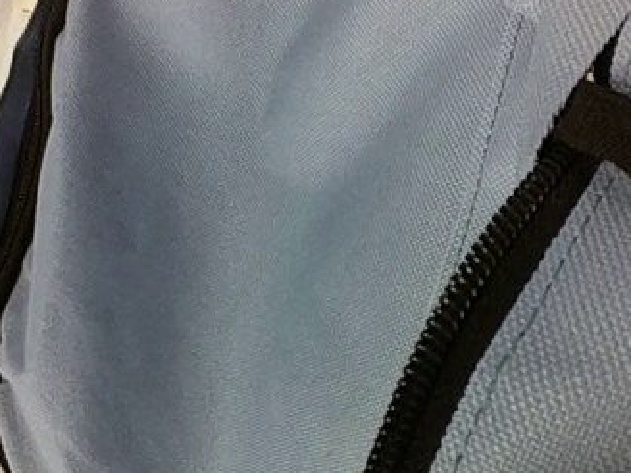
estimated 3D distance, pixel (495, 427) to pixel (424, 281): 59 millimeters
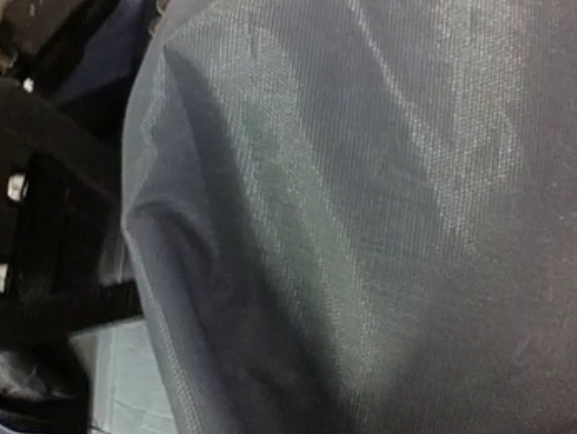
estimated 3D distance, pixel (327, 252) to pixel (344, 237): 5 millimeters
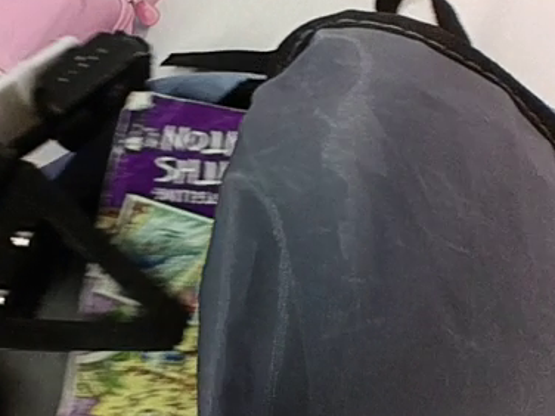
estimated 3D distance, pixel (130, 404) to pixel (102, 126): 112 millimeters
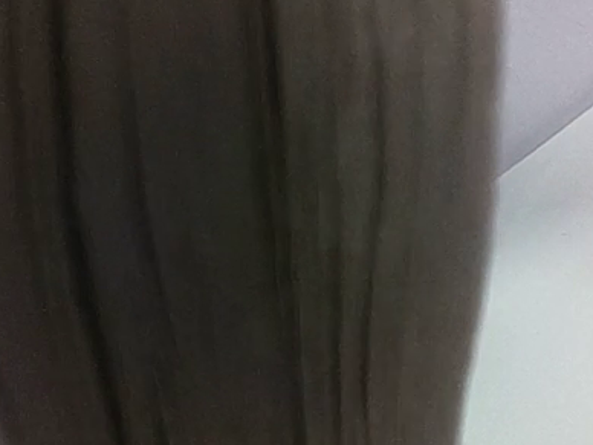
estimated 3D distance, pixel (592, 406) to pixel (592, 366): 41 millimeters
